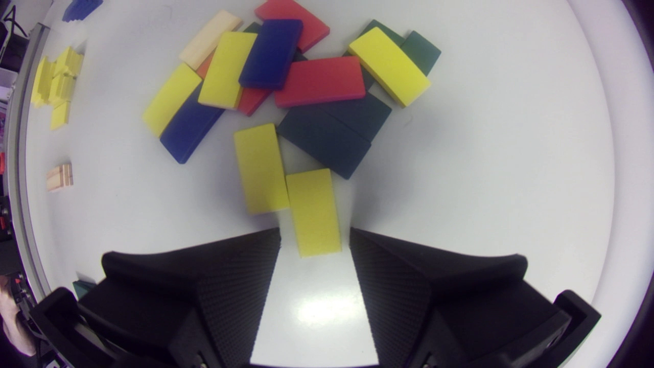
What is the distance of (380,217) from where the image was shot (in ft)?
0.379

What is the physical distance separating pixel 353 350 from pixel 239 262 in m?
0.104

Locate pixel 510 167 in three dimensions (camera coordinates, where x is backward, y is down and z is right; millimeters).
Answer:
(-115, -3, 126)

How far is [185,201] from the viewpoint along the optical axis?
115 mm

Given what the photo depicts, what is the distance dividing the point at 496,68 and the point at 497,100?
25mm

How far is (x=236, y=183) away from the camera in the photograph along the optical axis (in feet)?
0.375

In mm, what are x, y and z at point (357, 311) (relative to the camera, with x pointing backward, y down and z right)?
(-117, 80, 23)

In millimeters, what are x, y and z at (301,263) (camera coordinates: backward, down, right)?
(-116, 47, -9)

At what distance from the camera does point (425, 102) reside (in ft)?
0.375

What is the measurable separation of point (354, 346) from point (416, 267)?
0.323 ft

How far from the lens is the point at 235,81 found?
0.334 feet

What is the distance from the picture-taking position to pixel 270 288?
0.380 ft

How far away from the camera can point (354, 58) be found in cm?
10.2

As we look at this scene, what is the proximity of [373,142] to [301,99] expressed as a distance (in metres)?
0.041

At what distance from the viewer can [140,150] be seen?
11.4cm

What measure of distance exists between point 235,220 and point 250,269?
0.033 metres

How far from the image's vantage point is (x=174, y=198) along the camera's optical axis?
114 mm

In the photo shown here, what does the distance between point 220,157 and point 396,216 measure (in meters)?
0.096
